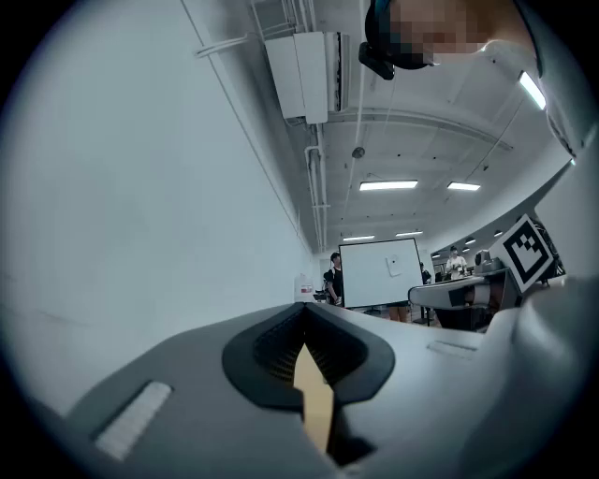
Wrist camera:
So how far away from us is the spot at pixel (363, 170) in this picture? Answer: 285.0 cm
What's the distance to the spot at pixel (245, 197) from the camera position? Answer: 88.8 cm
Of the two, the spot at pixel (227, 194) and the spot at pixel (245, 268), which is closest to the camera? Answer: the spot at pixel (227, 194)
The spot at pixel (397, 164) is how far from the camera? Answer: 257.9 cm
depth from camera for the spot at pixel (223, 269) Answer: 62.6 cm
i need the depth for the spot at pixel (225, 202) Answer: 67.6 cm
